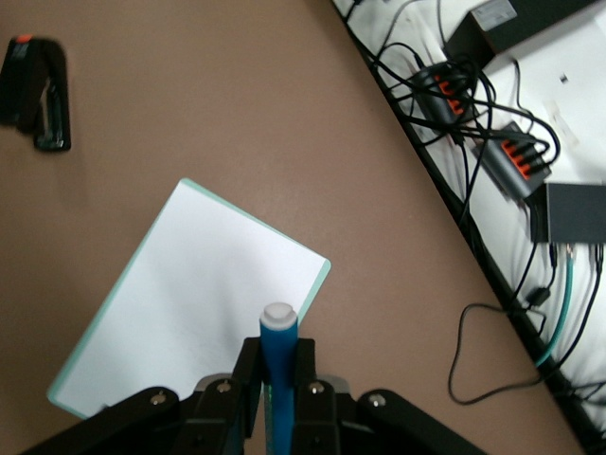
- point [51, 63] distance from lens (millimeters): 436
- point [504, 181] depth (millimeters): 491
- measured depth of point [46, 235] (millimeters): 446
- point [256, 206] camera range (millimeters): 474
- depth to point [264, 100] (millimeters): 486
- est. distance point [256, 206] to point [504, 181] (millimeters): 334
